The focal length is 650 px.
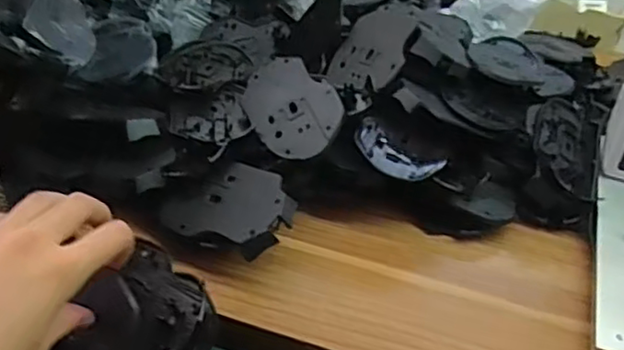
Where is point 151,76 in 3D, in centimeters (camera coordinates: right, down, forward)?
(-15.1, -9.2, 60.3)

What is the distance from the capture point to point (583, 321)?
48.1 centimetres

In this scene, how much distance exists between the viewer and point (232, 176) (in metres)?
0.512

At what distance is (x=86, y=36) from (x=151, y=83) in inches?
3.33

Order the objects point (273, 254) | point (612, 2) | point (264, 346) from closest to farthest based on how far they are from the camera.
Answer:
point (264, 346)
point (273, 254)
point (612, 2)

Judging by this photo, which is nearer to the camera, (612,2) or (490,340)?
(490,340)

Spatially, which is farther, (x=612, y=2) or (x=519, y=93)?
(x=612, y=2)

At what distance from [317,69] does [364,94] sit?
8.3 centimetres

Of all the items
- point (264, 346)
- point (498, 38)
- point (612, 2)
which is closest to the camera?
point (264, 346)

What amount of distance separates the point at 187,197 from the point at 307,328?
0.138 meters

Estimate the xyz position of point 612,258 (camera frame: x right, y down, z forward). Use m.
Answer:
(0.229, 0.064, 0.498)

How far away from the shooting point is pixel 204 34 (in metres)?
0.683

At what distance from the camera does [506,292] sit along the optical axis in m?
0.505

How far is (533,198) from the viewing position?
0.548 metres

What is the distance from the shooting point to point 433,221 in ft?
1.708

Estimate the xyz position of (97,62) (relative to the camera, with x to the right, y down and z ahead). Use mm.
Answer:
(-202, -106, 603)

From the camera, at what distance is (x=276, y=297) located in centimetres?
47.7

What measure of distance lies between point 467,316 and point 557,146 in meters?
0.183

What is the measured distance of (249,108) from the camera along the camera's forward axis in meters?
0.562

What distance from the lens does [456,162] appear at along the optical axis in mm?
541

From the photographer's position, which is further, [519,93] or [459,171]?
[519,93]

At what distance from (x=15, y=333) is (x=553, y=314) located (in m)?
0.368

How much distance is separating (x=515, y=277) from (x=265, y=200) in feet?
0.683
